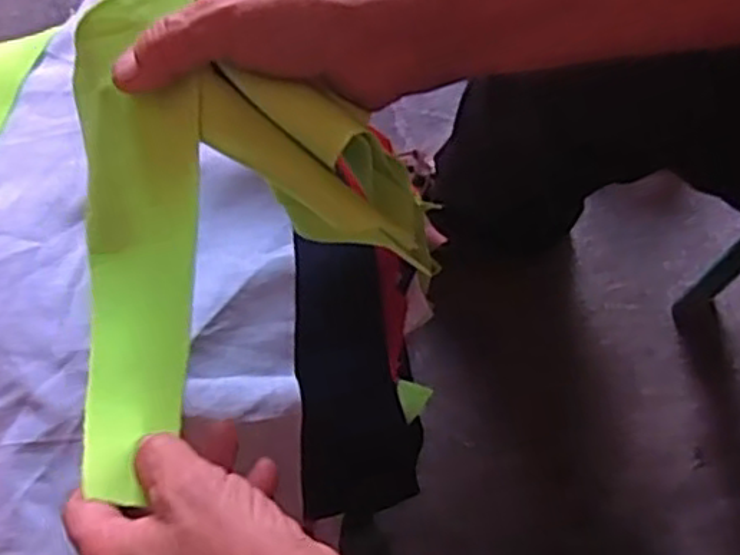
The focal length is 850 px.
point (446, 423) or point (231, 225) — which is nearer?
point (231, 225)

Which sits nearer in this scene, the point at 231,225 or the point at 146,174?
the point at 146,174

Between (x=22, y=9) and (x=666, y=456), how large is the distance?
0.766m

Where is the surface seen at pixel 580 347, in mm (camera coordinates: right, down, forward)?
(191, 66, 767)

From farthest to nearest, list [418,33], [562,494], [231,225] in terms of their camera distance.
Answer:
[562,494], [231,225], [418,33]

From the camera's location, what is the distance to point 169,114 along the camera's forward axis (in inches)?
13.63

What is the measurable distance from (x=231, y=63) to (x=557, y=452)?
512 mm

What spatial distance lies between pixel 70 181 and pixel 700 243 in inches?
22.55

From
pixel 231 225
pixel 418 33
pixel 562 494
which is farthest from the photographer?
pixel 562 494

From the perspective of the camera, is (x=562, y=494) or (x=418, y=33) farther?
(x=562, y=494)

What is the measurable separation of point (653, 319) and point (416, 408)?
37.0cm

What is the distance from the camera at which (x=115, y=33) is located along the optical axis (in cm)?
35.9

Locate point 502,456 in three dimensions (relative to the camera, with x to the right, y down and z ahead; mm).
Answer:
(118, 161, 739)

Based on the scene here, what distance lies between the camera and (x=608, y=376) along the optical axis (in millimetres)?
757

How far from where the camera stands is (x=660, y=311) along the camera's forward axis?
77.3cm

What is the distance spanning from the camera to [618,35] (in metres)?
0.347

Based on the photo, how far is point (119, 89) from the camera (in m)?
0.352

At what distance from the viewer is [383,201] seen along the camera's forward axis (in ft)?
1.158

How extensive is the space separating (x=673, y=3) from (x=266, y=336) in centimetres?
23.5

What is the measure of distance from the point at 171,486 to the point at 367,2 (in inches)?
7.34

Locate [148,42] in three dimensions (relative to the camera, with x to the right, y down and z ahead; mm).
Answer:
(-84, -88, 336)

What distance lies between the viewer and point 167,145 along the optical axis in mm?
348

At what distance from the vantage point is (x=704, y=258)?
2.575ft
